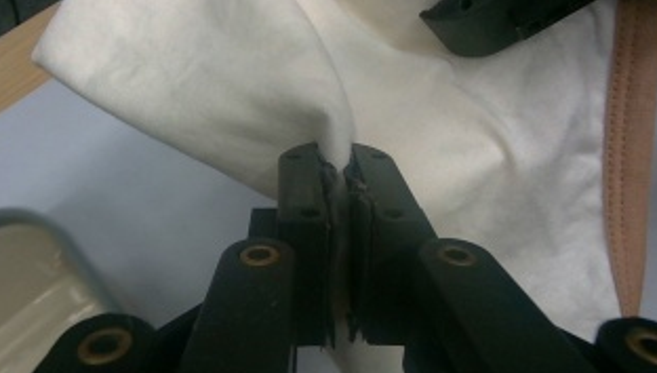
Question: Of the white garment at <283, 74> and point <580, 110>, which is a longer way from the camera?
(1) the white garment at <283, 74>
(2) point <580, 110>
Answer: (2) point <580, 110>

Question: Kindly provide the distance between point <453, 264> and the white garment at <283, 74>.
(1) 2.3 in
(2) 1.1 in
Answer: (1) 2.3 in

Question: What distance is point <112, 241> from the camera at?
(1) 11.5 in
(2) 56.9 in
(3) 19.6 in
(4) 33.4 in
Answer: (1) 11.5 in

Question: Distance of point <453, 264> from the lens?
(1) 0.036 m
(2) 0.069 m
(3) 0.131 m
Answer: (2) 0.069 m

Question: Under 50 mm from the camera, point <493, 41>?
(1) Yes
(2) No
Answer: (2) No

